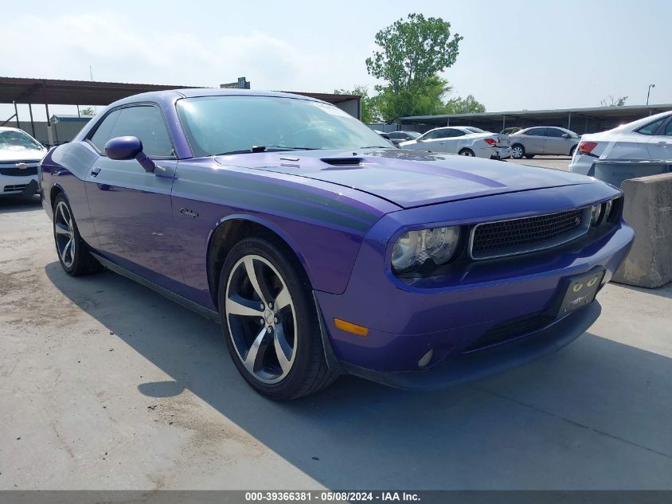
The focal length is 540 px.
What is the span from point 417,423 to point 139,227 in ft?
6.49

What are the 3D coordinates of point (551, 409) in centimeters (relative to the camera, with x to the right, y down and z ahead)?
(98, 71, 243)

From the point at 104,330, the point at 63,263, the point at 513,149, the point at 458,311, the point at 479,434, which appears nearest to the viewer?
the point at 458,311

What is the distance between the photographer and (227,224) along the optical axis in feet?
8.37

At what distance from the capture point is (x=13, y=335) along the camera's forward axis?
3369 millimetres

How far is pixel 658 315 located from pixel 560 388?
5.00ft

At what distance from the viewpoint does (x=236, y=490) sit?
193 centimetres

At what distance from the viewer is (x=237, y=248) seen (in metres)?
2.49

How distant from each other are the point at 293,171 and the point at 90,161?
222 centimetres

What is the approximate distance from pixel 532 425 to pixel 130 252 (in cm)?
252

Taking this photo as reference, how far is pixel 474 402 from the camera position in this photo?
251cm

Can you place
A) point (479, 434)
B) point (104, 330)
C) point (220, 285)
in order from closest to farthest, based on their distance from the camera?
1. point (479, 434)
2. point (220, 285)
3. point (104, 330)

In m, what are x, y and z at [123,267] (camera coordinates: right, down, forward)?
(-1.45, 0.11, 3.67)

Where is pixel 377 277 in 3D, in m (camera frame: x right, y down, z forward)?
(0.14, 0.09, 1.86)

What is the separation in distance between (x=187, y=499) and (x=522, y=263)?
4.94 feet

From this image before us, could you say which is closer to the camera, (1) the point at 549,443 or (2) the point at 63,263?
(1) the point at 549,443

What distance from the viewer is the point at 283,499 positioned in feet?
6.19

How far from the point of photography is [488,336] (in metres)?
2.12

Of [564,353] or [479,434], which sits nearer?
[479,434]

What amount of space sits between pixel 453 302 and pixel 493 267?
271 mm

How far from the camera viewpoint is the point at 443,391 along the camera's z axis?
2.62 metres

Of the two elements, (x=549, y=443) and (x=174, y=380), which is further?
(x=174, y=380)

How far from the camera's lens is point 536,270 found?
205 centimetres
